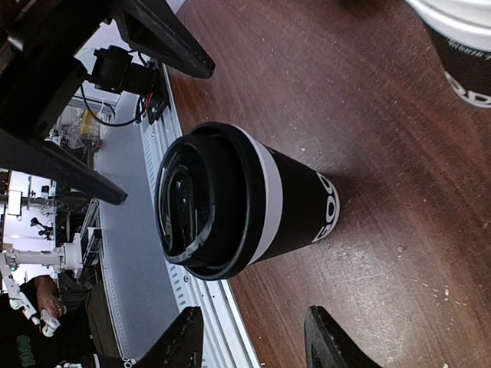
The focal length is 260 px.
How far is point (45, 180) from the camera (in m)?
2.732
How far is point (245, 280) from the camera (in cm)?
26.7
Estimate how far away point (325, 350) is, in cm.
6.8
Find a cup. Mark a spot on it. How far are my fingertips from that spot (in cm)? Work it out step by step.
Where the fingertips would meet: pixel (253, 321), depth ≈ 9.2 cm
Cup: pixel (239, 205), depth ≈ 11.5 cm
Ahead = object depth - fingertip depth = 11.5 - 9.2 = 2.3 cm
Right of the fingertips ≈ -0.6 cm
Down from the fingertips ≈ -4.4 cm
Total distance = √(ahead² + right² + down²) = √(2.3² + (-0.6)² + (-4.4)²) = 5.0 cm
